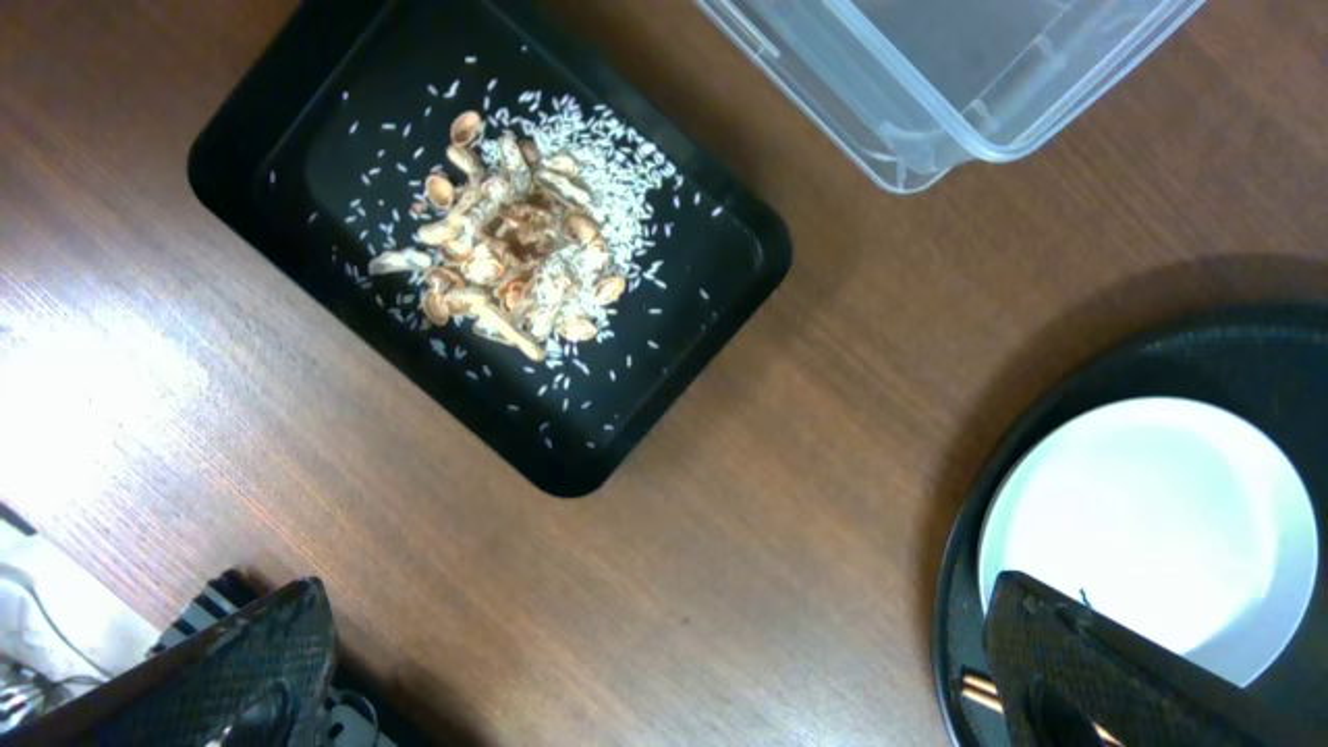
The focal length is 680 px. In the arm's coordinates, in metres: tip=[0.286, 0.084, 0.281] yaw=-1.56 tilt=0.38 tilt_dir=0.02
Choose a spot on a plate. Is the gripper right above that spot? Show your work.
Plate: at (1150, 515)
Going straight down, the gripper lands at: (665, 396)
Offset right in the picture ≈ 0.274 m
Offset up in the picture ≈ -0.064 m
Picture right, in the arm's axes = (cos(yaw), sin(yaw)) = (cos(-1.56), sin(-1.56)) = (0.011, -1.000)
Picture up, in the arm's axes = (-sin(yaw), cos(yaw)) = (1.000, 0.011)
Move = offset right × picture right + offset up × picture up = 0.274 × (0.011, -1.000) + (-0.064) × (1.000, 0.011) = (-0.061, -0.275) m
Goal = tip + move = (0.286, 0.084) + (-0.061, -0.275) = (0.225, -0.191) m
Length of the move = √((-0.061)² + (-0.275)²) = 0.282 m
Lined up (within 0.02 m)? 0.282 ≥ 0.02, so no
